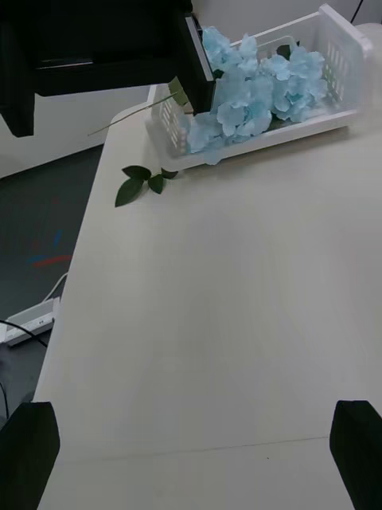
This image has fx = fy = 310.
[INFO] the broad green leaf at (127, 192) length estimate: 7.0 centimetres.
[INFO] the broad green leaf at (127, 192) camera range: 61.7 centimetres.
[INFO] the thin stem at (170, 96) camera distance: 67.6 centimetres.
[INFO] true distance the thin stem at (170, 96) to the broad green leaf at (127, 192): 24.2 centimetres.
